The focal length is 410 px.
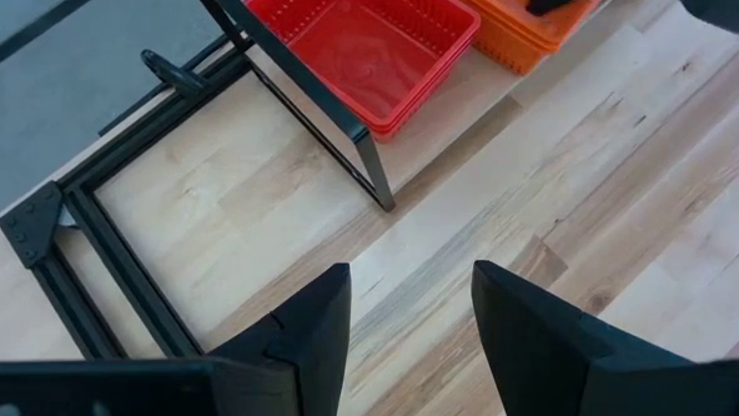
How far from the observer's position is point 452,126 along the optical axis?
1.179 feet

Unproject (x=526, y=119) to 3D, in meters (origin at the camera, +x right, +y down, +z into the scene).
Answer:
(0.154, -0.087, 0.395)

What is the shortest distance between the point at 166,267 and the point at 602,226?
1.328ft

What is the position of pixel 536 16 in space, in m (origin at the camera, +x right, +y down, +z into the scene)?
(0.122, -0.140, 0.294)

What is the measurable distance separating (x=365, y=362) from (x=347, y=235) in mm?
113

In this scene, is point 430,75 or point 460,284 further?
point 460,284

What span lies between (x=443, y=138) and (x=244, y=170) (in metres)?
0.196

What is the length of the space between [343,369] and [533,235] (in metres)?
0.313

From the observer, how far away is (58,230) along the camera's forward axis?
1.293 ft

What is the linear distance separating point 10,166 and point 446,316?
171.4cm

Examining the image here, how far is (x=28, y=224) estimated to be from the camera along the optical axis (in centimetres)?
37.7

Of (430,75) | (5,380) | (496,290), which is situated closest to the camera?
(5,380)

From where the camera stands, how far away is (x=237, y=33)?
1.257ft

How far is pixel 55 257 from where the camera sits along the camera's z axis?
1.228ft

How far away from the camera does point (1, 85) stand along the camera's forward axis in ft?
4.973

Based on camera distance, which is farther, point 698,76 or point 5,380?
point 698,76

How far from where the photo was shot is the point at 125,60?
149.9 centimetres

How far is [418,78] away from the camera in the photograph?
361 millimetres

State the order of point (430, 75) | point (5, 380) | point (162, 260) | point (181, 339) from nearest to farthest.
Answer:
1. point (5, 380)
2. point (430, 75)
3. point (181, 339)
4. point (162, 260)

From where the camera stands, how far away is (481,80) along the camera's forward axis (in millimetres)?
366

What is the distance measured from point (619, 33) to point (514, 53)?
176 millimetres

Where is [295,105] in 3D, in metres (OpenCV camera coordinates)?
(-0.072, -0.099, 0.391)

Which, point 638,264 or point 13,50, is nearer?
point 638,264
